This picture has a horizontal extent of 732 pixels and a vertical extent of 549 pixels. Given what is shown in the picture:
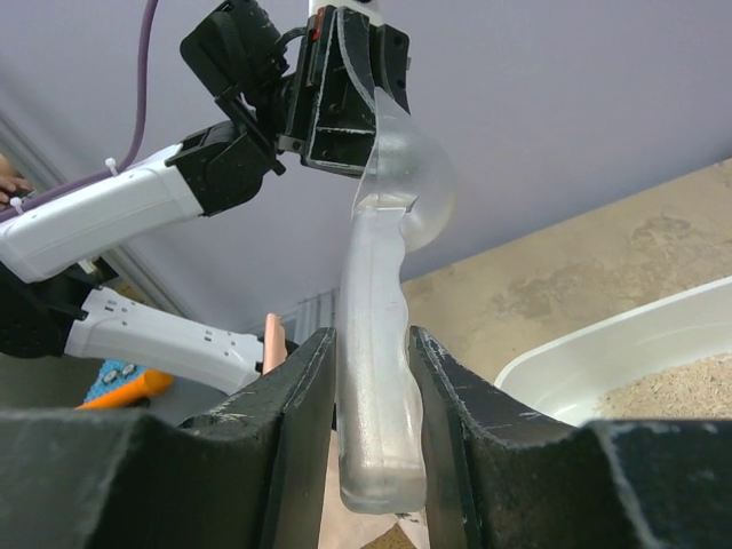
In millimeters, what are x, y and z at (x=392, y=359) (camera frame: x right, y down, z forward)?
(5, 22, 128)

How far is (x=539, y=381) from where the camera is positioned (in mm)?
483

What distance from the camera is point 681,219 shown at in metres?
0.631

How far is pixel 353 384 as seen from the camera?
12.2 centimetres

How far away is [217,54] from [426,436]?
1.035 feet

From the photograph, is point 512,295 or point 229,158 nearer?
point 229,158

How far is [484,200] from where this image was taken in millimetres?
746

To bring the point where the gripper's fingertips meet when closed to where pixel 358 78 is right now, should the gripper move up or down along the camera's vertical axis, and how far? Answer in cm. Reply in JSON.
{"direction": "up", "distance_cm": 13.7}

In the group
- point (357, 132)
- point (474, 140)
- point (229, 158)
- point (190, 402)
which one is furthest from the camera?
point (190, 402)

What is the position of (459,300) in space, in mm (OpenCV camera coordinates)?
(130, 29, 698)

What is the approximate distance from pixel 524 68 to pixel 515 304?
33.3cm

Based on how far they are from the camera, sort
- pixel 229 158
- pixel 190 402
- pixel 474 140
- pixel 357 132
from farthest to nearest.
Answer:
pixel 190 402 > pixel 474 140 > pixel 229 158 > pixel 357 132

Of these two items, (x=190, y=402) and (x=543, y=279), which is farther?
(x=190, y=402)

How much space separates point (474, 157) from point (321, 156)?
1.541ft

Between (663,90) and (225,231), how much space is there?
0.714 metres

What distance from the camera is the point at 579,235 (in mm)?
693

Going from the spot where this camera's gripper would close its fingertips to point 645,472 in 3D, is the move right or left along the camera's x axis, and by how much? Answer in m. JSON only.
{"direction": "right", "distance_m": 0.021}

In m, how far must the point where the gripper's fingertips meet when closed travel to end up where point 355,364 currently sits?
0.023

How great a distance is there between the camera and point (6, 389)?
1.262 metres

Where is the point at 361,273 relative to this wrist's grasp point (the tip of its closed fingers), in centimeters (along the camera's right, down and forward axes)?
(-0.3, -2.0, 0.1)

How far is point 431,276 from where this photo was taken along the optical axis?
2.518 ft

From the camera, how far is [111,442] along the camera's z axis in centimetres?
3.3

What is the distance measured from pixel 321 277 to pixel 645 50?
607mm

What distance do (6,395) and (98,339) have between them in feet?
3.767

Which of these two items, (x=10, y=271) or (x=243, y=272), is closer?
(x=10, y=271)

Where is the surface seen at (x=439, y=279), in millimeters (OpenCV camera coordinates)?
(108, -3, 753)

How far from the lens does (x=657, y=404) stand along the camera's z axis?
17.89 inches
